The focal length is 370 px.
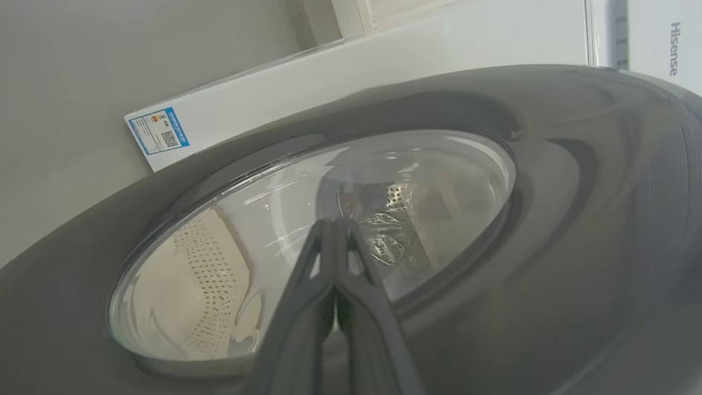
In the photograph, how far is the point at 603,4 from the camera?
314mm

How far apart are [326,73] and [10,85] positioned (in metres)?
0.41

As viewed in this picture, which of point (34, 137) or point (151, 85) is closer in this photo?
point (34, 137)

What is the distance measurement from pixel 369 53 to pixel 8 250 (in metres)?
0.50

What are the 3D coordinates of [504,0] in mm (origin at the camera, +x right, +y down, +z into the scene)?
(153, -195, 342)

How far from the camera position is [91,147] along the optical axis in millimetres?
525

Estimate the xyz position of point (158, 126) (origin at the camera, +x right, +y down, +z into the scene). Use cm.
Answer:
(-31.4, -11.5, 57.5)

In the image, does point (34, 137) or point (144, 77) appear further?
point (144, 77)

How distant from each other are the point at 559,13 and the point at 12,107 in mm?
650

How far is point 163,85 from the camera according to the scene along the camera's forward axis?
63.0cm

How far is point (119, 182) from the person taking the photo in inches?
22.04

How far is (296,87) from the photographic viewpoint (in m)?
0.45

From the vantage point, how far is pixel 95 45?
0.53m

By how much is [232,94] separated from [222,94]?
1.7 cm

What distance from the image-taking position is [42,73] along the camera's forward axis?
18.44 inches

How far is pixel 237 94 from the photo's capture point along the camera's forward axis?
0.49 meters

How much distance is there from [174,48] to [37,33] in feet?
0.71

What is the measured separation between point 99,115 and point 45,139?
3.35 inches

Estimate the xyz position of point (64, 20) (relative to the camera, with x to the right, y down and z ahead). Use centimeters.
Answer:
(-42.4, -26.1, 49.4)

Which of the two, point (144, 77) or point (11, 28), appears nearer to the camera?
point (11, 28)

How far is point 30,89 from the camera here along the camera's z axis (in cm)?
45.6
